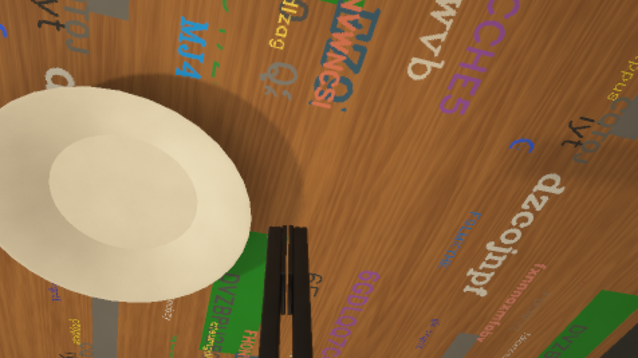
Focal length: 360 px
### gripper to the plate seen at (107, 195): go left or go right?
left

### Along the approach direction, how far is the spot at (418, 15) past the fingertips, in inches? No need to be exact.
3in

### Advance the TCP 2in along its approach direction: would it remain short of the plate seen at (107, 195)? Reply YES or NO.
YES

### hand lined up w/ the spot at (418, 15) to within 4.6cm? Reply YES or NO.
NO

